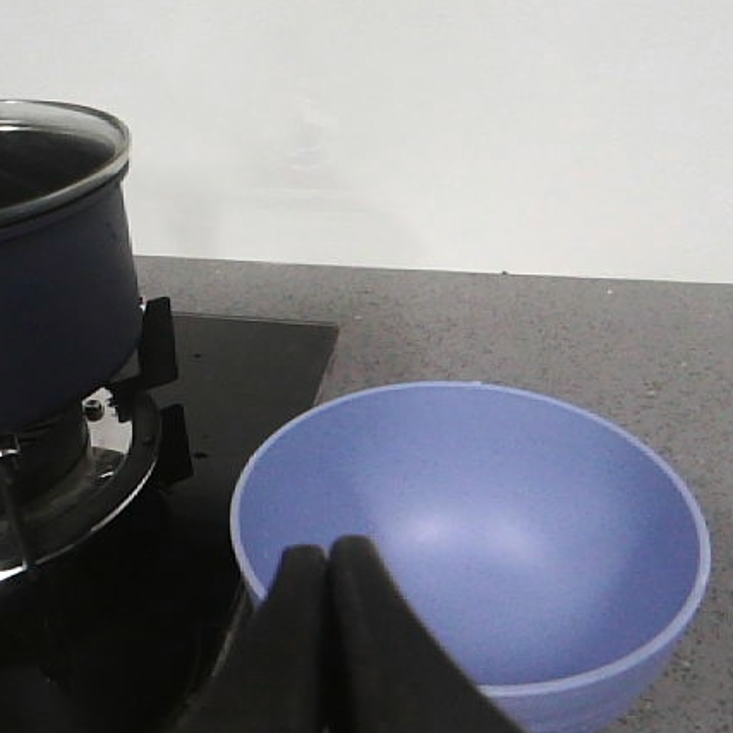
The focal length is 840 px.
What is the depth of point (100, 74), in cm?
56.8
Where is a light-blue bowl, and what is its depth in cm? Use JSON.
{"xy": [543, 543], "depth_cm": 33.4}
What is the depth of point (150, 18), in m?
0.55
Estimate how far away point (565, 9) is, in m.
0.51
